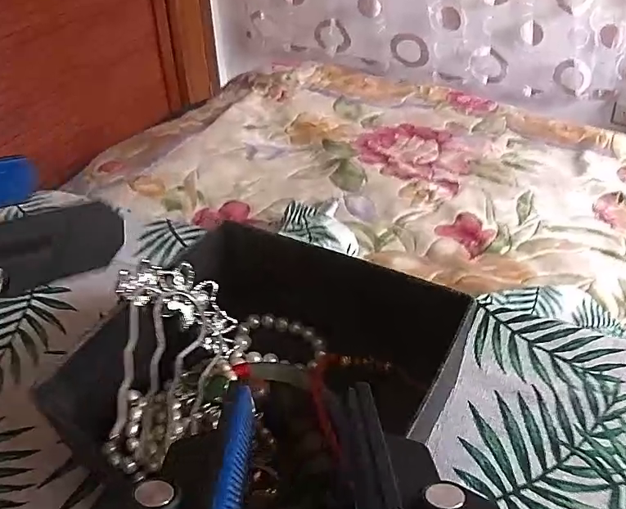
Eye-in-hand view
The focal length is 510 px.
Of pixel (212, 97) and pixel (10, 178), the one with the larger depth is pixel (212, 97).
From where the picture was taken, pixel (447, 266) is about 0.721 meters away.
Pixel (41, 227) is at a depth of 0.102 meters.
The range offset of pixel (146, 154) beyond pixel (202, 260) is 0.730 meters.
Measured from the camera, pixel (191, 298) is 0.217 meters away.
